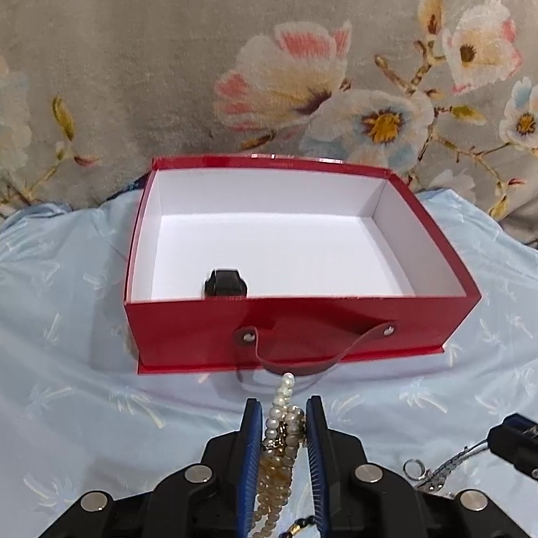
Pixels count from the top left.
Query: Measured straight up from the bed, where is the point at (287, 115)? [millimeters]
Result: 162 mm
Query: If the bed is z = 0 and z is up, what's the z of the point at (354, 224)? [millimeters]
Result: 31 mm
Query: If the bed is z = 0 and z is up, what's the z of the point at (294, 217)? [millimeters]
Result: 30 mm
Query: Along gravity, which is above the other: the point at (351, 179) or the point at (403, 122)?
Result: the point at (403, 122)
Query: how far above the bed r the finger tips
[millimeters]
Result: 138 mm
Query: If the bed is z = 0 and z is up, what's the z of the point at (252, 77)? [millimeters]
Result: 216 mm
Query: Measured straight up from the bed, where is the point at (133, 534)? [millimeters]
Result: 167 mm
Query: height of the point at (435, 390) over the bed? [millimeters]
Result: 0 mm
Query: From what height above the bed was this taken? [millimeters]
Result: 252 mm
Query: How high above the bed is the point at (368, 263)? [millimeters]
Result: 19 mm
